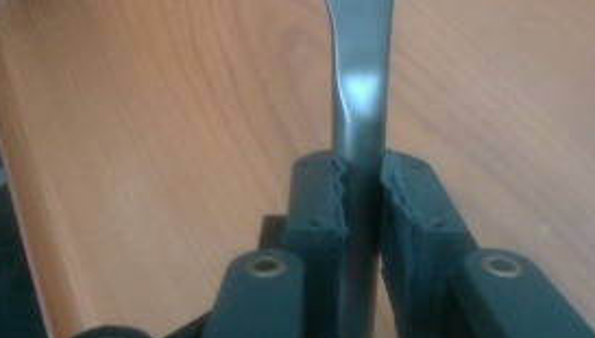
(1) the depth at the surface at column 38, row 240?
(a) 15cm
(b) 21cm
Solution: (b) 21cm
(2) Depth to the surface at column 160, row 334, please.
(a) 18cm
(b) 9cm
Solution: (a) 18cm
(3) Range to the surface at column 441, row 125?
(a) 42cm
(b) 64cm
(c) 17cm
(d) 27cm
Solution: (c) 17cm
